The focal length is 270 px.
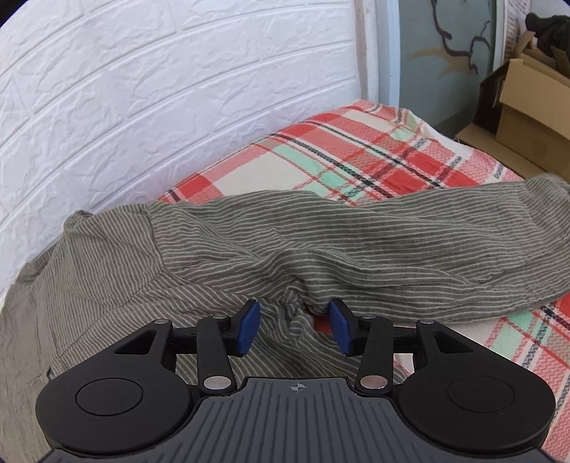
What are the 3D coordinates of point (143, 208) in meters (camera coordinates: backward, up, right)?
(-0.220, 0.030, -0.141)

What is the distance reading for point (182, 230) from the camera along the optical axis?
202mm

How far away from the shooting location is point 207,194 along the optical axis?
264 millimetres

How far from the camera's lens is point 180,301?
0.171 meters

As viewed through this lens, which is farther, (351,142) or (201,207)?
(351,142)

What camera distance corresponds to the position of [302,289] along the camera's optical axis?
0.536ft

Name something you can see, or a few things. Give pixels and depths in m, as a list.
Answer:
- white brick wall (143, 89): 0.232 m
- striped shirt (106, 285): 0.187 m
- plaid sheet (356, 160): 0.267 m

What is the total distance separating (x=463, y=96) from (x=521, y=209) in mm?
758

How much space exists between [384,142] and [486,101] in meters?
0.686

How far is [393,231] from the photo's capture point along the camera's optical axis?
6.84 inches

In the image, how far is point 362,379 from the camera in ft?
0.210

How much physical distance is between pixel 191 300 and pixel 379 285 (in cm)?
12.5

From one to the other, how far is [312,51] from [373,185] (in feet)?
0.862

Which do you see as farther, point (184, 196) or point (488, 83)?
point (488, 83)

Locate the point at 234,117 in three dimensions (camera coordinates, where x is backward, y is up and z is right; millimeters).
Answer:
(-331, 168, -83)

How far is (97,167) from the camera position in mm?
244

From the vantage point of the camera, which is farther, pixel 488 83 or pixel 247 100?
pixel 488 83

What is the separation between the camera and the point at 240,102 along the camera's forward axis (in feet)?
1.059
